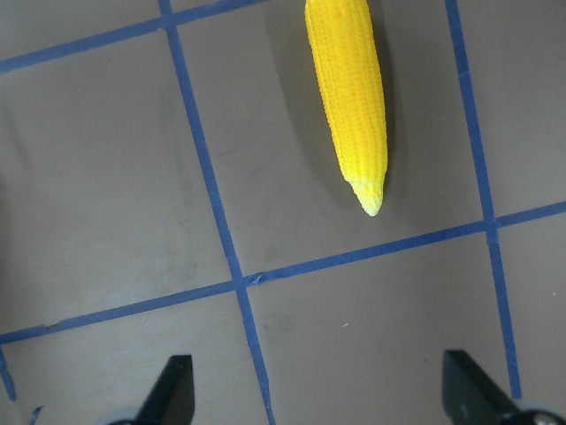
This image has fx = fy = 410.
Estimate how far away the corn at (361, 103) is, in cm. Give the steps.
True span: about 4.5 cm
Edges: (326, 110), (383, 100)
Span in pixels = sqrt((383 - 326)^2 + (110 - 100)^2) = 58 px
Depth = focal length * true span / span in pixels = 410 * 4.5 / 58 = 31.8 cm
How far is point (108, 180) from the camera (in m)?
0.365
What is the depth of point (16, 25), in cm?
34.5
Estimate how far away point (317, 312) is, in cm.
38.4
